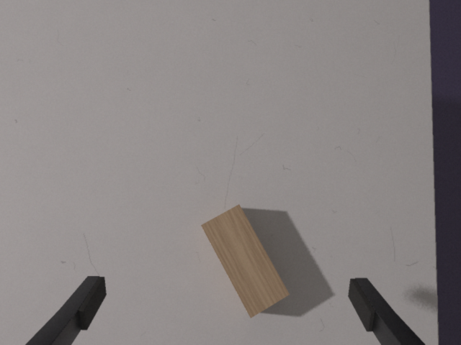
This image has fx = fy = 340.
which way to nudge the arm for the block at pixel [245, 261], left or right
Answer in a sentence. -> Relative to the gripper, the block at pixel [245, 261] is on the right.
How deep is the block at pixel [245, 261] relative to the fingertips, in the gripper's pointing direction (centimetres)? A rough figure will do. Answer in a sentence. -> The axial distance from the jaws to the block at pixel [245, 261] is 9 cm.
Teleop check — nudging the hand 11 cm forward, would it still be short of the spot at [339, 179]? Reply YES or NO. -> YES.
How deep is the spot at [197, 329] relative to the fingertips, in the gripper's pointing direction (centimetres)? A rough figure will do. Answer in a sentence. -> The approach-axis offset between the TCP and the spot at [197, 329] is 9 cm.
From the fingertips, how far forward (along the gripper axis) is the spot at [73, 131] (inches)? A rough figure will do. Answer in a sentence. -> The forward offset of the spot at [73, 131] from the gripper's fingertips along the gripper's axis is 6 in.
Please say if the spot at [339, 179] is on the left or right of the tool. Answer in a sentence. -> Horizontally, the spot at [339, 179] is offset from the gripper to the right.
